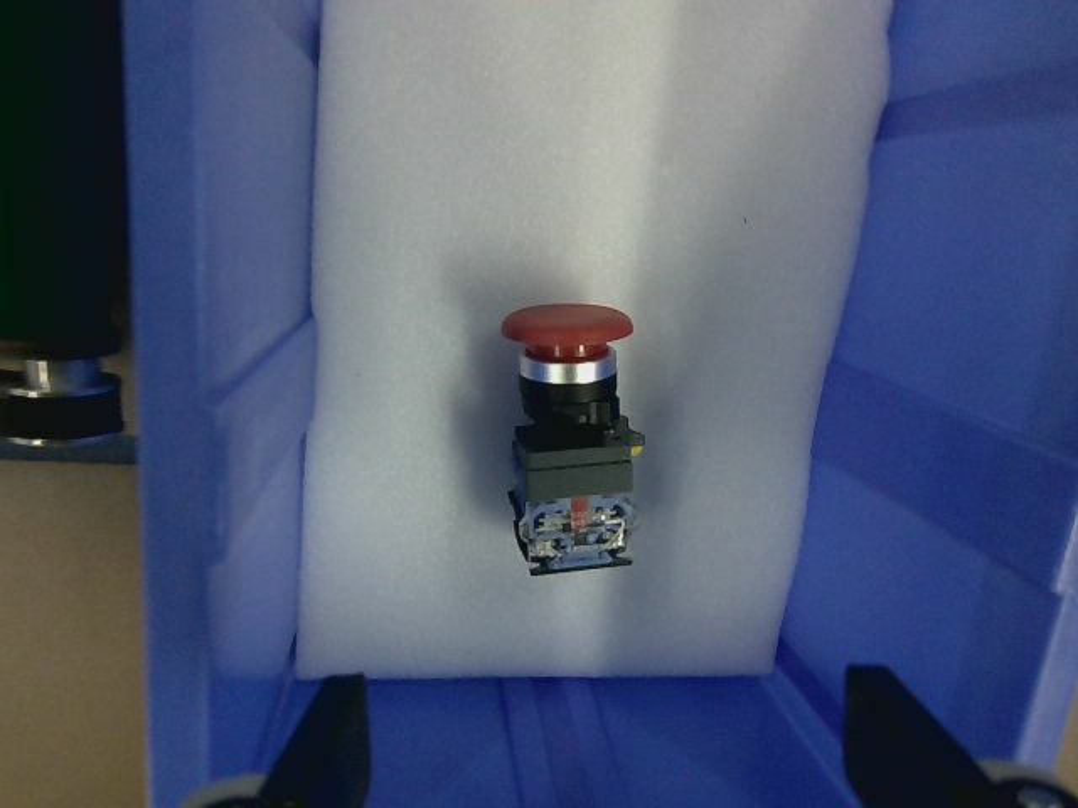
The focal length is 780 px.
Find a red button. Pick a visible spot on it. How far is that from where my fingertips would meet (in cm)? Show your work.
Where the fingertips would meet: at (600, 685), depth ≈ 16.0 cm
Red button: at (566, 332), depth ≈ 22.0 cm
Forward = object depth - fingertip depth = 22.0 - 16.0 = 6.0 cm
Right of the fingertips ≈ -0.5 cm
Down from the fingertips ≈ -7.8 cm
Distance = √(forward² + right² + down²) = √(6.0² + (-0.5)² + (-7.8)²) = 9.9 cm
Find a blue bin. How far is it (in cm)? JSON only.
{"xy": [937, 568], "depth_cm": 21.5}
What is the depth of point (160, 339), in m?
0.132
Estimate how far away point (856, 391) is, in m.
0.254
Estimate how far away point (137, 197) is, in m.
0.126
